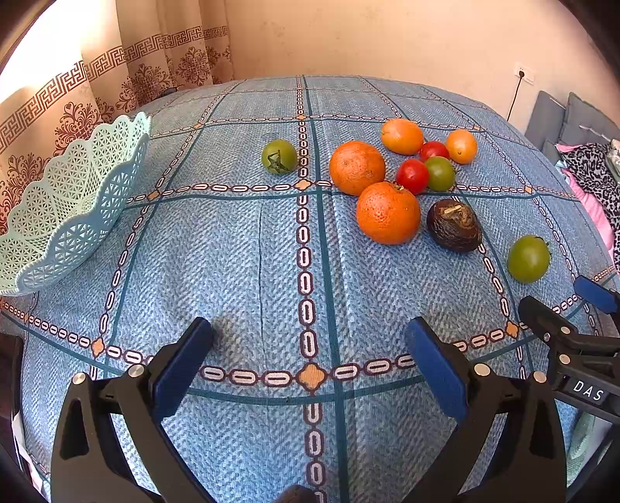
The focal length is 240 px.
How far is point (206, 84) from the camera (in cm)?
58.4
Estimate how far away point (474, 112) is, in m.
0.288
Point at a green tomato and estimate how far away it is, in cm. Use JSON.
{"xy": [278, 158], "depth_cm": 16.5}
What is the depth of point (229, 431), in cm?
8.2
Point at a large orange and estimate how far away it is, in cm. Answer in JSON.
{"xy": [388, 210], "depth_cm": 12.1}
